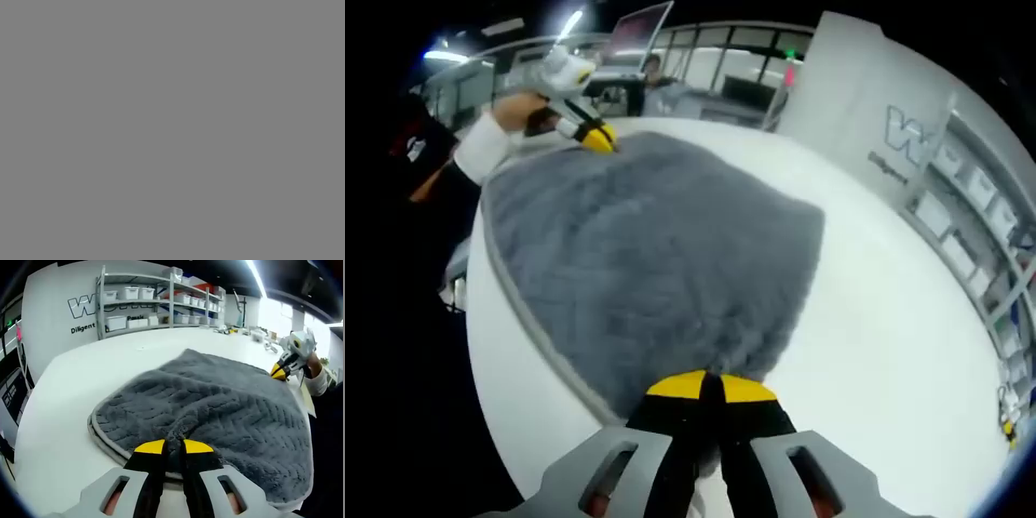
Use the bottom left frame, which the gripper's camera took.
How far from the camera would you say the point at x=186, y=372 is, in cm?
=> Looks like 22.2 cm.
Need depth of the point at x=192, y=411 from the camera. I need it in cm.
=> I'd say 14.2 cm.
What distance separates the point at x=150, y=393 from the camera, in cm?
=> Its depth is about 17.7 cm.
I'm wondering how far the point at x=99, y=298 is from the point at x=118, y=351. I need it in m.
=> Roughly 2.098 m in a straight line.
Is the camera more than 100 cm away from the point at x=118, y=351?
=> no
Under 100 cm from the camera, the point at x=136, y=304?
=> no
